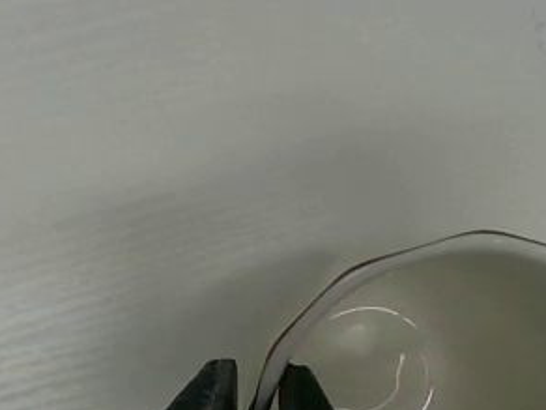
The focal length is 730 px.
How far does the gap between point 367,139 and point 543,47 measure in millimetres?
71

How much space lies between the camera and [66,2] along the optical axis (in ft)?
0.755

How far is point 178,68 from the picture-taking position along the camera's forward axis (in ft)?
0.765

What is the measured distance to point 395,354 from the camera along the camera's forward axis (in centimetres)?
21.5

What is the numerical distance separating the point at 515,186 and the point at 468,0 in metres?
0.064

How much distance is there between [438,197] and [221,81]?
0.079 m

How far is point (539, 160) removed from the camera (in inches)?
9.83

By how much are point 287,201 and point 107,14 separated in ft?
0.259

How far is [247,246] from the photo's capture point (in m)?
0.230

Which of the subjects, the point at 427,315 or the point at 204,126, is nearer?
the point at 427,315

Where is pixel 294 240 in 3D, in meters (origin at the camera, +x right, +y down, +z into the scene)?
(0.007, 0.012, 0.232)

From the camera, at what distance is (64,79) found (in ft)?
0.745

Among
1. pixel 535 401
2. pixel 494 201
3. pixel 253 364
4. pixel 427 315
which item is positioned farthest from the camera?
pixel 494 201

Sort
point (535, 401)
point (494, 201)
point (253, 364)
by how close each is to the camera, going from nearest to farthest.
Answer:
point (535, 401) < point (253, 364) < point (494, 201)

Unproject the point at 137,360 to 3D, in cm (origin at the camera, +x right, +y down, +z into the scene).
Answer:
(-4.1, 4.7, 22.0)

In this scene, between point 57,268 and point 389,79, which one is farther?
point 389,79

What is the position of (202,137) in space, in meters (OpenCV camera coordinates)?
(-0.022, -0.020, 0.232)

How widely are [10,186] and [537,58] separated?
0.177m

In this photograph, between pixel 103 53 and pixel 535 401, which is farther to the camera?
pixel 103 53

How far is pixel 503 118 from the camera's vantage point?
24.9cm

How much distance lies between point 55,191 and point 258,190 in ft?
0.202

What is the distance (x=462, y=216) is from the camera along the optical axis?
0.243 metres

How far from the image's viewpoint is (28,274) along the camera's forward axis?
218mm
